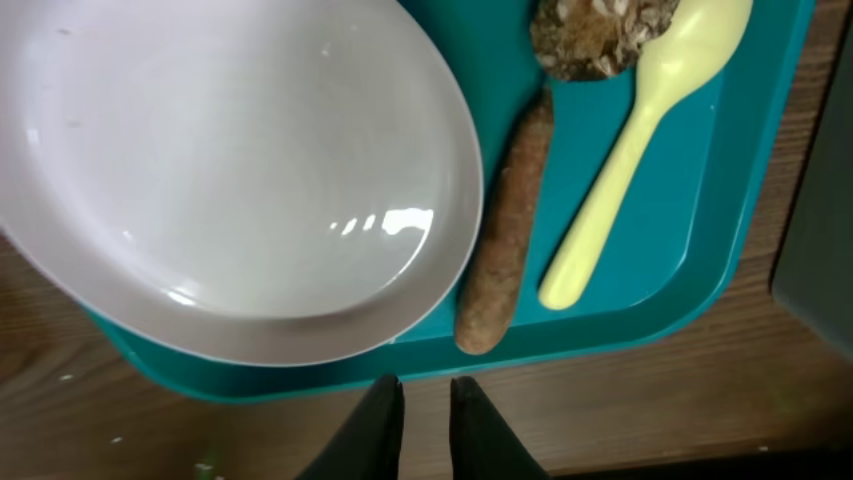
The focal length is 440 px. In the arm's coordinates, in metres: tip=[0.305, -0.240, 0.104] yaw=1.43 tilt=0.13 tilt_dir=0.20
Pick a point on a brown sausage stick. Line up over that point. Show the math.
Brown sausage stick: pixel (507, 228)
Spot straight below the gripper: (415, 187)
Error right in the image ≈ 0.037 m
Error up in the image ≈ -0.012 m
Image right, in the arm's axes = (cos(yaw), sin(yaw)) = (cos(1.43), sin(1.43)) = (0.140, 0.990)
Image up, in the arm's axes = (-sin(yaw), cos(yaw)) = (-0.990, 0.140)
Move = error right · image right + error up · image up = 0.037 · (0.140, 0.990) + (-0.012) · (-0.990, 0.140) = (0.017, 0.035) m
Goal = tip + move = (0.305, -0.240) + (0.017, 0.035) = (0.322, -0.205) m
Length of the move = √(0.017² + 0.035²) = 0.039 m
Already lined up (within 0.02 m)? 0.039 ≥ 0.02, so no
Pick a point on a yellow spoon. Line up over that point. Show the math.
Yellow spoon: pixel (627, 147)
Spot straight below the gripper: (415, 187)
Error right in the image ≈ 0.086 m
Error up in the image ≈ 0.018 m
Image right, in the arm's axes = (cos(yaw), sin(yaw)) = (cos(1.43), sin(1.43)) = (0.140, 0.990)
Image up, in the arm's axes = (-sin(yaw), cos(yaw)) = (-0.990, 0.140)
Move = error right · image right + error up · image up = 0.086 · (0.140, 0.990) + 0.018 · (-0.990, 0.140) = (-0.006, 0.088) m
Goal = tip + move = (0.305, -0.240) + (-0.006, 0.088) = (0.299, -0.152) m
Length of the move = √((-0.006)² + 0.088²) = 0.088 m
Already lined up (within 0.02 m)? 0.088 ≥ 0.02, so no
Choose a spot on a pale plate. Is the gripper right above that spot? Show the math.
Pale plate: pixel (228, 174)
Spot straight below the gripper: (415, 187)
Error right in the image ≈ -0.077 m
Error up in the image ≈ 0.005 m
Image right, in the arm's axes = (cos(yaw), sin(yaw)) = (cos(1.43), sin(1.43)) = (0.140, 0.990)
Image up, in the arm's axes = (-sin(yaw), cos(yaw)) = (-0.990, 0.140)
Move = error right · image right + error up · image up = -0.077 · (0.140, 0.990) + 0.005 · (-0.990, 0.140) = (-0.016, -0.076) m
Goal = tip + move = (0.305, -0.240) + (-0.016, -0.076) = (0.289, -0.316) m
Length of the move = √((-0.016)² + (-0.076)²) = 0.078 m
Lined up (within 0.02 m)? 0.078 ≥ 0.02, so no
